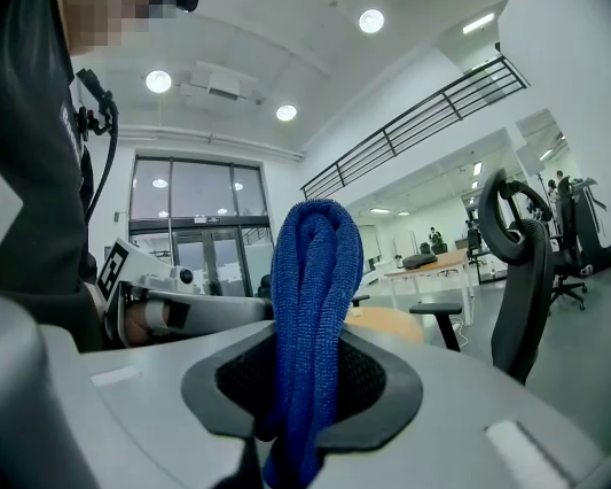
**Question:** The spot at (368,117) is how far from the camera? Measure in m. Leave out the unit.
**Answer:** 3.56

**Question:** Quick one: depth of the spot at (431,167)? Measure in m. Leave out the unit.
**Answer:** 2.84

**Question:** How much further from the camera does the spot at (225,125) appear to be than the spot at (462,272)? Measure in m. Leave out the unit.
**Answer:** 2.43

